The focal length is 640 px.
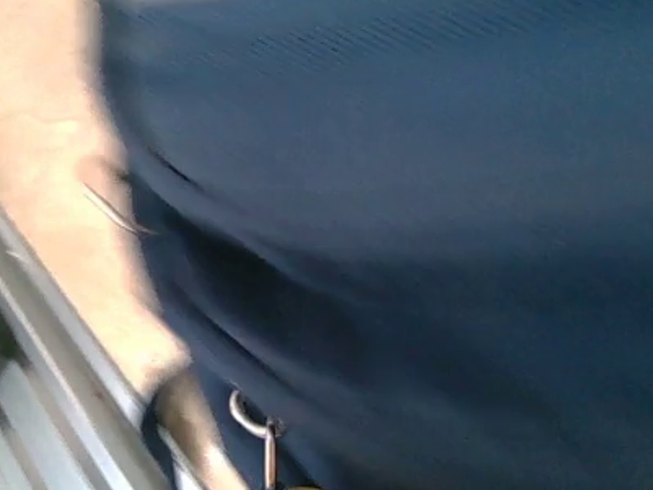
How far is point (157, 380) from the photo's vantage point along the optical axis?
0.252m

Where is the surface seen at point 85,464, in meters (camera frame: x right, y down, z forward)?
(-0.105, 0.096, 0.263)

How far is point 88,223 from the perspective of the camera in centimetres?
29.5

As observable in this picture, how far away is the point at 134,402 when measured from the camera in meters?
0.257

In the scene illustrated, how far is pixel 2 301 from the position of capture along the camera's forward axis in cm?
31.1

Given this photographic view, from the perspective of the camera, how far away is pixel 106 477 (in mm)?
255

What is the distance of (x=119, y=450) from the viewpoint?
0.836 ft

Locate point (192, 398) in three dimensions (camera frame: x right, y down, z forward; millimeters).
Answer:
(-52, 60, 241)

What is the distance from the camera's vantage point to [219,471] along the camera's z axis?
227 mm

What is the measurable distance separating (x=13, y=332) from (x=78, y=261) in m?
0.055

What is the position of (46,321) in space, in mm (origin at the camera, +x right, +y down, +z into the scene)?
(-135, 37, 296)

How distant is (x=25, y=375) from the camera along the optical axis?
0.964 feet

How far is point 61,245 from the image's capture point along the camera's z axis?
0.302 m
